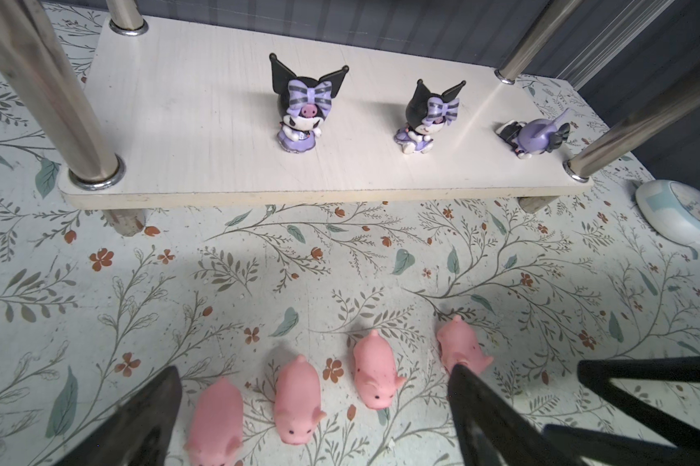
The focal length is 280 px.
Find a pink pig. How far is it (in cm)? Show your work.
Position in the image: (213, 444)
Edge pixels: (192, 423), (242, 423)
Size in the image = 242 - 192 = 50 px
True size ≈ 2.9 cm
Distance from the camera = focal length × true size / size in the image = 280 × 2.9 / 50 = 16.2 cm
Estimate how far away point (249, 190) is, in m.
0.201
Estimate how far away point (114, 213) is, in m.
0.204
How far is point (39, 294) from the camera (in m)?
0.195
